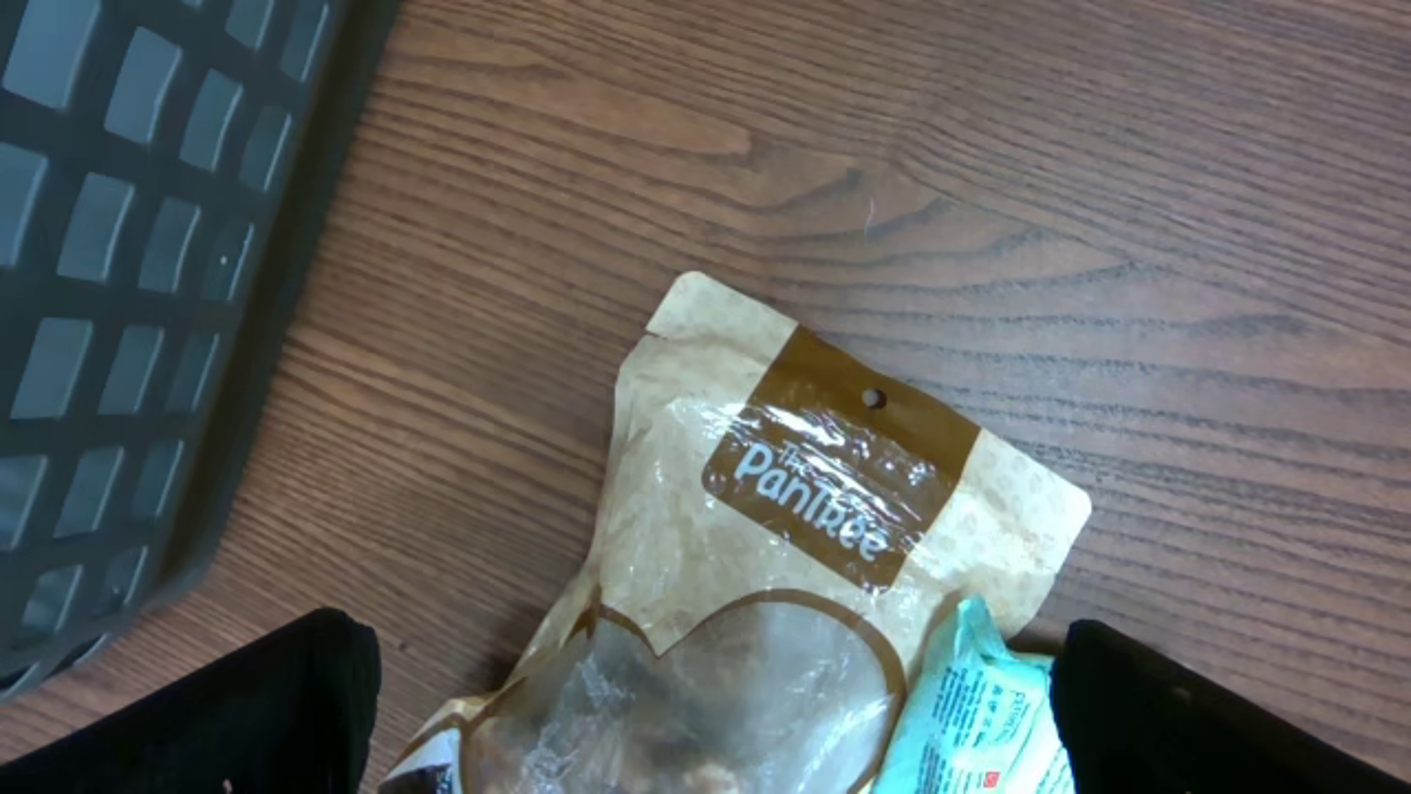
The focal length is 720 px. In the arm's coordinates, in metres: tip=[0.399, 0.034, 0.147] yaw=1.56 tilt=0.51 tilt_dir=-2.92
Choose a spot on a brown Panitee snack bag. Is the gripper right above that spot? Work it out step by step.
Brown Panitee snack bag: at (816, 508)
Where the gripper would land: (758, 524)
Offset right in the picture: about 0.018 m
Offset up in the picture: about 0.005 m
Picture right, in the arm's axes = (cos(yaw), sin(yaw)) = (cos(1.56), sin(1.56)) = (0.011, 1.000)
Picture up, in the arm's axes = (-sin(yaw), cos(yaw)) = (-1.000, 0.011)
Move = offset right * picture right + offset up * picture up = 0.018 * (0.011, 1.000) + 0.005 * (-1.000, 0.011) = (-0.005, 0.018) m
New position = tip + move = (0.399, 0.034) + (-0.005, 0.018) = (0.394, 0.052) m
Distance to move = sqrt((-0.005)^2 + 0.018^2) = 0.019 m
Lined up (within 0.02 m)? 0.019 < 0.02, so yes
